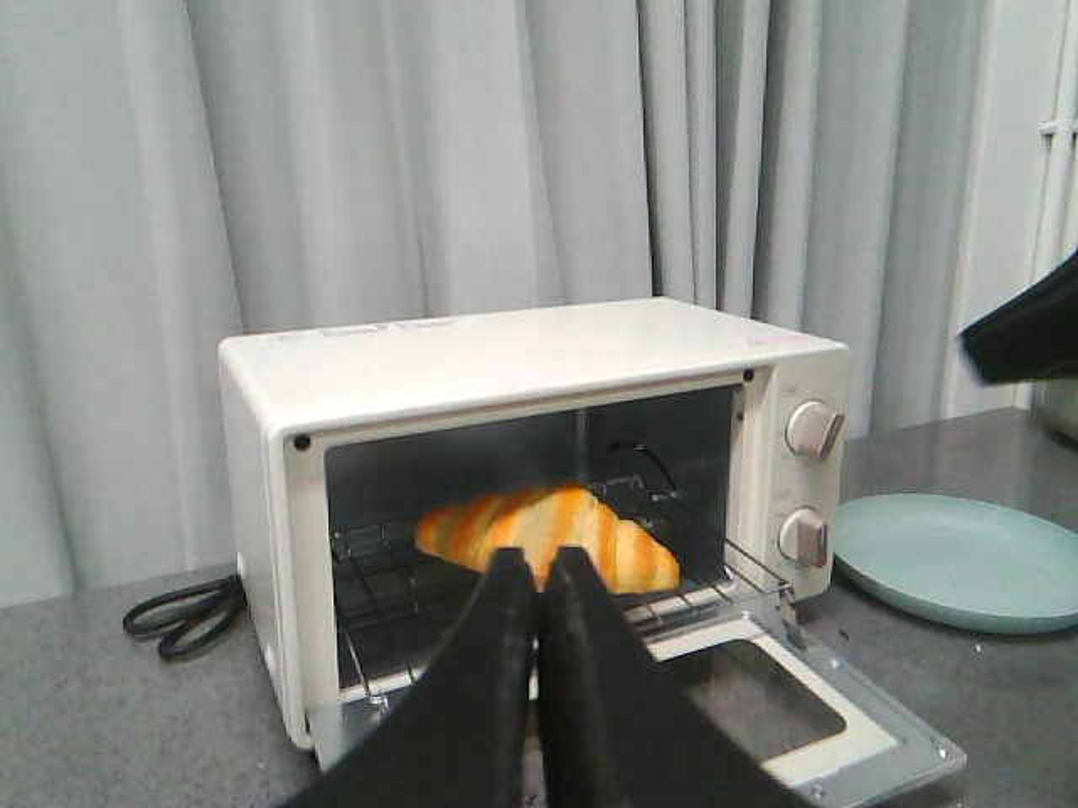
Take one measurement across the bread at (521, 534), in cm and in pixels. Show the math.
Physical size ≈ 14.5 cm
Opposite edges: (416, 530), (655, 541)
Apparent size = √((655 - 416)² + (541 - 530)²) = 239 px
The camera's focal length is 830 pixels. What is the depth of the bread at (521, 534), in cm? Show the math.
Depth = focal length · physical size / apparent size = 830 · 14.5 / 239 = 50.4 cm
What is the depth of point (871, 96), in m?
0.882
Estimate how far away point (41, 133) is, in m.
0.572
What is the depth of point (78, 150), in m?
0.576
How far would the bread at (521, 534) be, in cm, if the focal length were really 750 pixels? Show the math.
Depth = focal length · physical size / apparent size = 750 · 14.5 / 239 = 45.5 cm
